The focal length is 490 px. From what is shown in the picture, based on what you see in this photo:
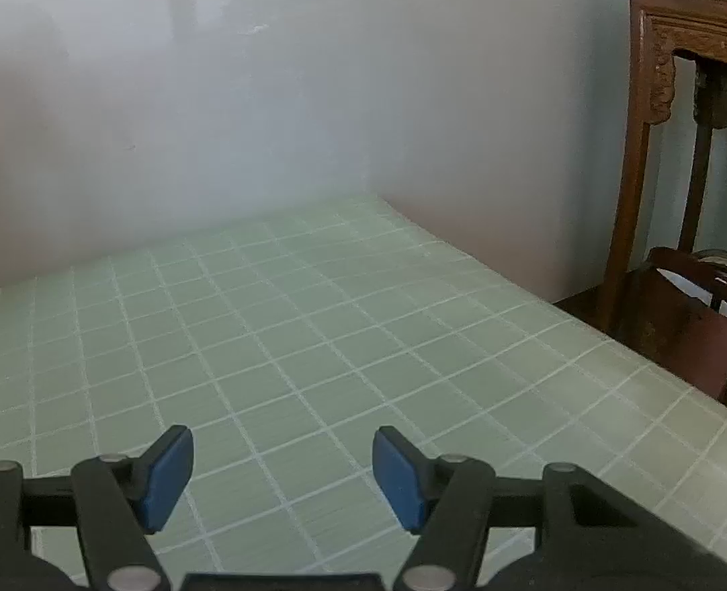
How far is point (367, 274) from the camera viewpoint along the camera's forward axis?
38.8 centimetres

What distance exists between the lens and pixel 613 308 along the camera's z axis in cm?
71.8

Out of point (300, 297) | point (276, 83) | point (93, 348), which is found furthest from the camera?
point (276, 83)

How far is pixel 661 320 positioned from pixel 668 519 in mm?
518

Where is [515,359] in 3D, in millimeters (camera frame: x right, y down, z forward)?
(90, 37, 288)

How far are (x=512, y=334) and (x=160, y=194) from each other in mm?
346

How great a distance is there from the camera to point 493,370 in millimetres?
279

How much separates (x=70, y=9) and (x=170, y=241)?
248 mm

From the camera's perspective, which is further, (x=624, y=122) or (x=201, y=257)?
(x=624, y=122)

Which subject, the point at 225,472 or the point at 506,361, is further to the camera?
the point at 506,361

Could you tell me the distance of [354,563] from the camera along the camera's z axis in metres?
0.172

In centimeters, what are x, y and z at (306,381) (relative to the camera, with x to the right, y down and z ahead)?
(-3.1, 4.7, 27.3)

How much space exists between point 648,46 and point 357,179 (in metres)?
0.446

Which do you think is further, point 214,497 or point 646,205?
point 646,205

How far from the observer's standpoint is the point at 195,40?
413 mm

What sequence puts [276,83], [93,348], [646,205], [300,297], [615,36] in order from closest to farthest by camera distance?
1. [93,348]
2. [300,297]
3. [276,83]
4. [615,36]
5. [646,205]

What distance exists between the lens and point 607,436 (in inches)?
8.91

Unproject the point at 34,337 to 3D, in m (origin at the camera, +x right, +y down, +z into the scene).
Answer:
(-0.238, 0.029, 0.309)

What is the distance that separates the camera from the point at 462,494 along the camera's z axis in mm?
81

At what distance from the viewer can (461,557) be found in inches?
2.45

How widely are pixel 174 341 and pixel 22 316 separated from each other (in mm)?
152

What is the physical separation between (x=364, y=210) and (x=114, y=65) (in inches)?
11.31

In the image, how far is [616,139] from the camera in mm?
793
